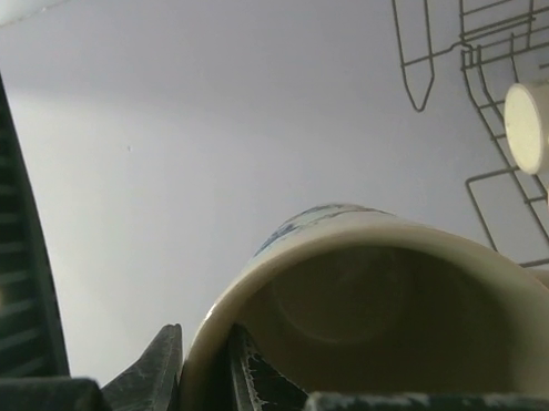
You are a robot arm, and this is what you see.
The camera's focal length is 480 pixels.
Under 200 cm from the camera, the spot at pixel 156,119?
Answer: Yes
Let me know the depth of the spot at pixel 383,234. A rough figure will do.
Answer: 11 cm
is the spot at pixel 308,123 more distant from the lens than the spot at pixel 318,306
Answer: Yes
What's the distance to the spot at pixel 466,293 from the camera position? A rough figure will do.
Answer: 16 cm
Depth estimate for the spot at pixel 97,109, please. A rough figure will do.
Answer: 82 cm
Range to the spot at pixel 87,298? A rough figure will do.
Answer: 85 cm
For the log: distance between the spot at pixel 466,293 and the spot at pixel 87,298? A rough figure will do.
Answer: 81 cm
If you stretched a string from the spot at pixel 156,119 straight to the spot at pixel 318,306, how long would it be? A rough figure will do.
Answer: 67 cm
